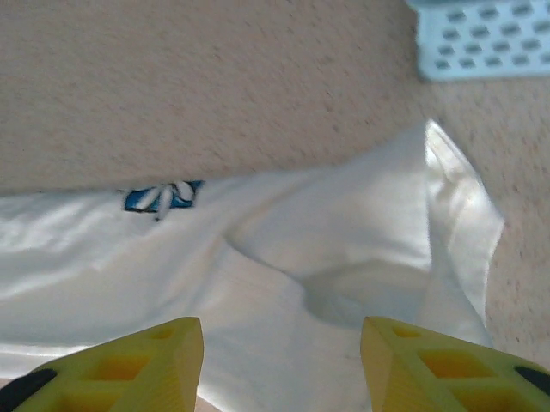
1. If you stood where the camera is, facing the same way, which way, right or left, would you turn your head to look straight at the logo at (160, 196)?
left
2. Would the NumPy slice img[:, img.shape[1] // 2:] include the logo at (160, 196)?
no
